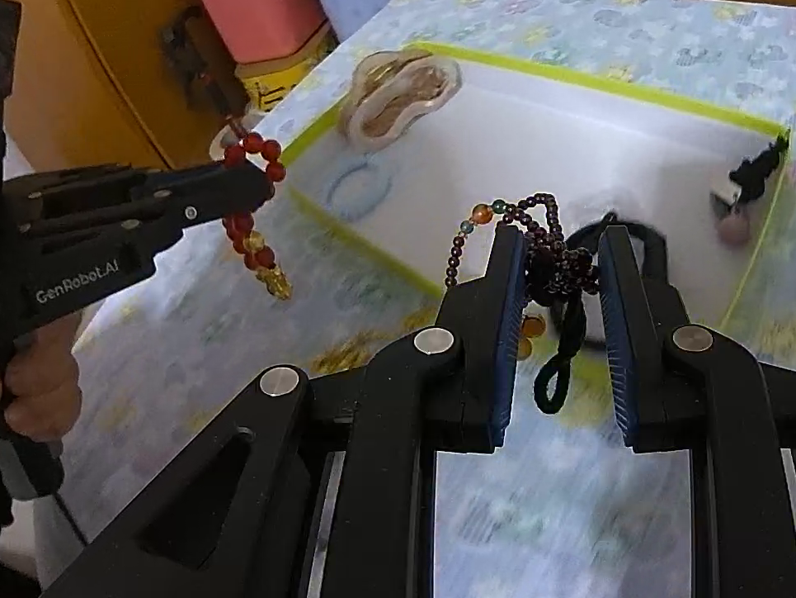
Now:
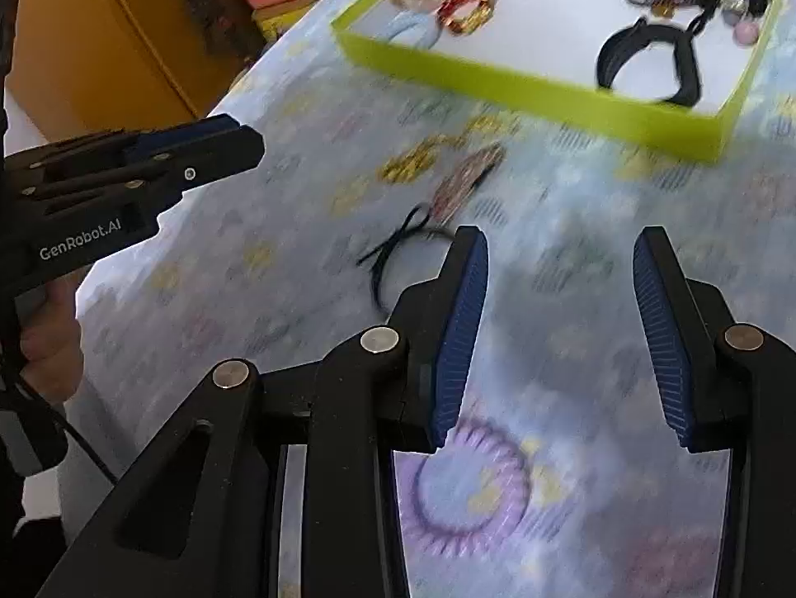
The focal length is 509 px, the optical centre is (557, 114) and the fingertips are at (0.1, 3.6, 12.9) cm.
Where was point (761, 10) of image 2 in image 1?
[757, 196]
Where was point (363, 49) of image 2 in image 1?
[302, 200]
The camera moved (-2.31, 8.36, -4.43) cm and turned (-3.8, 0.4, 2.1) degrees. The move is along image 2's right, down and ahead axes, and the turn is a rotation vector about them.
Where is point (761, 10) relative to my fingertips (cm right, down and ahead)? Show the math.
Match in image 1: (757, 196)
Lens distortion: too large to triangulate
Depth by eye ≈ 28.3 cm
Right of the camera ≈ 12.3 cm
Down from the camera ≈ -6.2 cm
From the fingertips = (right, down, depth) - fingertips = (12.3, -6.2, 28.3) - (0.1, 3.6, 12.9) = (12.2, -9.8, 15.4) cm
If I closed now, would that point be between the fingertips? no
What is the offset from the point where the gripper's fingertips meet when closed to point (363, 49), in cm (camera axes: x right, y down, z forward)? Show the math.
Match in image 1: (302, 200)
Lens distortion: too large to triangulate
Depth by eye ≈ 32.6 cm
Right of the camera ≈ -13.2 cm
Down from the camera ≈ -4.4 cm
From the fingertips = (right, down, depth) - fingertips = (-13.2, -4.4, 32.6) - (0.1, 3.6, 12.9) = (-13.3, -8.0, 19.7) cm
If I closed now, would that point be between the fingertips? no
